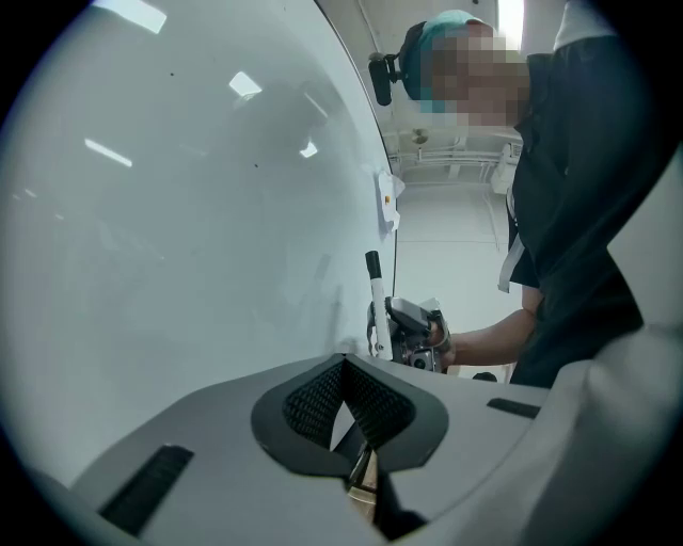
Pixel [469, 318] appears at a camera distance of 159 centimetres.
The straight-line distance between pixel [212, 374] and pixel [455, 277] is 224 centimetres.
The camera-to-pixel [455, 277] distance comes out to 175 centimetres.
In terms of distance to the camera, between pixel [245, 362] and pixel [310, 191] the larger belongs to pixel [310, 191].
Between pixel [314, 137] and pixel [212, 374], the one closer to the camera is pixel [212, 374].
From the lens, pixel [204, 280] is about 7 centimetres away.
